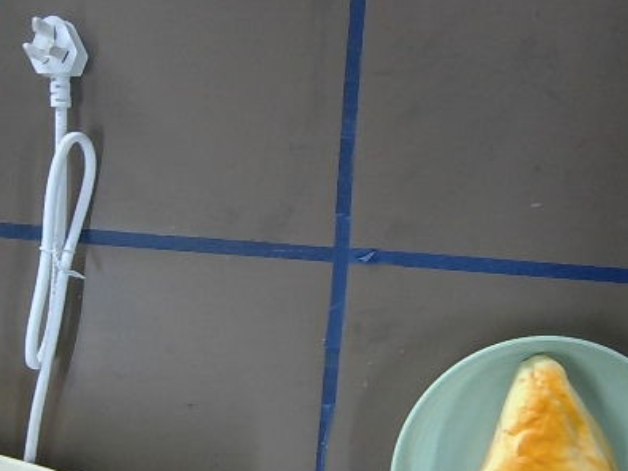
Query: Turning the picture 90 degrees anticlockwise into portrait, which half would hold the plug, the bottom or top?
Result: bottom
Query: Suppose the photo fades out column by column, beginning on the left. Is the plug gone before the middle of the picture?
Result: yes
